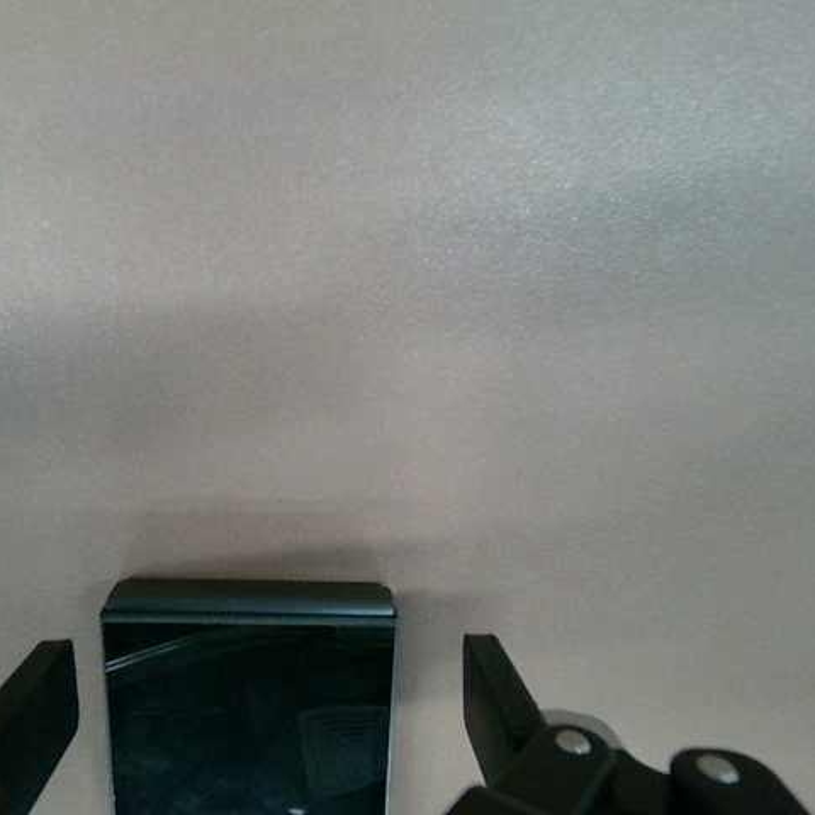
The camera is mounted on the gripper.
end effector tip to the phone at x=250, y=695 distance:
12 mm
